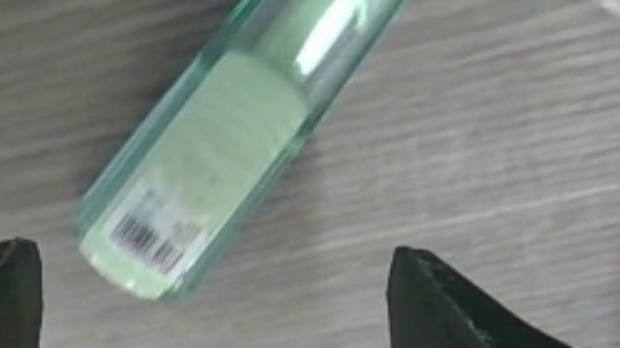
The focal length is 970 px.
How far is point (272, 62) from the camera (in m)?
0.168
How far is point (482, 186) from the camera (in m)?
0.190
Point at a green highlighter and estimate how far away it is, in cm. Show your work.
Pixel: (184, 183)
Edge pixels: (205, 48), (310, 130)
Apparent size = √((310 - 205)² + (130 - 48)²) = 133 px
Actual size ≈ 2.4 cm
Distance from the camera = focal length · actual size / apparent size = 970 · 2.4 / 133 = 17.5 cm
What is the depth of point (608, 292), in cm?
19.6
